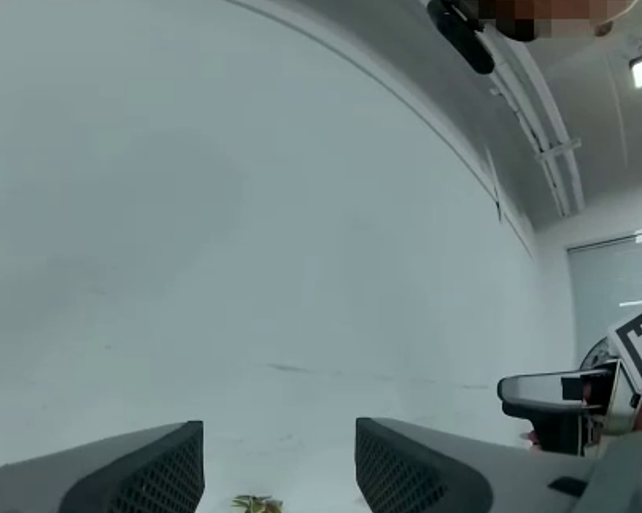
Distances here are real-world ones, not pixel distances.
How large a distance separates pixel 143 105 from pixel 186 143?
0.13 metres

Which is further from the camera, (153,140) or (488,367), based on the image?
(488,367)

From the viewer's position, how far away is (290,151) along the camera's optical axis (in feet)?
1.74

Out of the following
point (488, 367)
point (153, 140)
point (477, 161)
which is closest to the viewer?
point (153, 140)

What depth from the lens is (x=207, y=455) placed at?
26.6 cm

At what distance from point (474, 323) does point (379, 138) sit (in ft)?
2.41

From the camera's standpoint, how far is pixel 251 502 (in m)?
0.25

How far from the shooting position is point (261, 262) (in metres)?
0.42

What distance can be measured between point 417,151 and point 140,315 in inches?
39.39

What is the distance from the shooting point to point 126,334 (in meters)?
0.26

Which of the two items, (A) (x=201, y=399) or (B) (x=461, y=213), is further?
(B) (x=461, y=213)

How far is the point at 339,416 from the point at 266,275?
12.66 inches

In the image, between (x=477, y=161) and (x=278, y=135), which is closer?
(x=278, y=135)

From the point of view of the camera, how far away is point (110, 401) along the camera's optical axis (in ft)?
0.71

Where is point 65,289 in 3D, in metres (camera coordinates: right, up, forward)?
(-0.358, -0.029, 0.225)

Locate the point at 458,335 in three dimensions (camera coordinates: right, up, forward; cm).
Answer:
(47.5, -25.0, 74.9)

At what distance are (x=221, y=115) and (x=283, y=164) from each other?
168 mm

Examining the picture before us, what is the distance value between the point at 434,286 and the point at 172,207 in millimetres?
716

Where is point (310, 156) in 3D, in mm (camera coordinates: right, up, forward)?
(-20, 235, 561)

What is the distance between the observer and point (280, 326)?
40.3 centimetres

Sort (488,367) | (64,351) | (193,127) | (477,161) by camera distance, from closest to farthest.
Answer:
(64,351)
(193,127)
(488,367)
(477,161)

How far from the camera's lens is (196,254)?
1.162ft

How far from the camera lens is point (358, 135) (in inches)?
27.51
